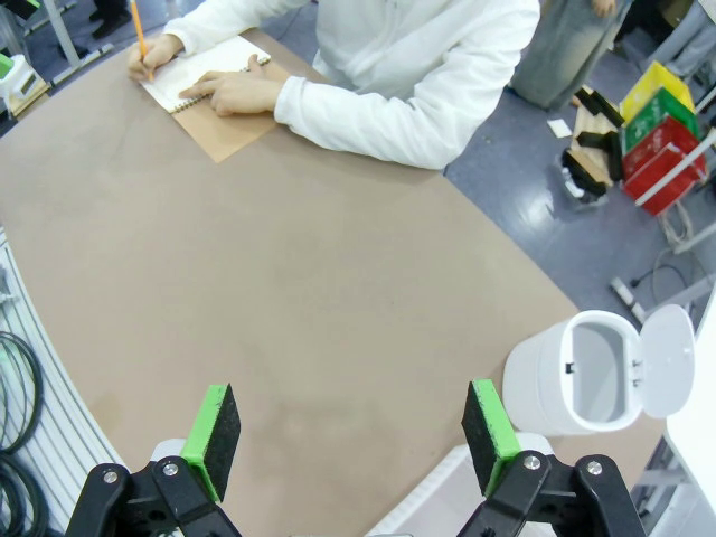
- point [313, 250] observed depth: 53 centimetres
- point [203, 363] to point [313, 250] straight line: 20 centimetres
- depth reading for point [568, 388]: 37 centimetres
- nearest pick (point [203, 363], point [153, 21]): point [203, 363]
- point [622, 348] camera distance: 41 centimetres
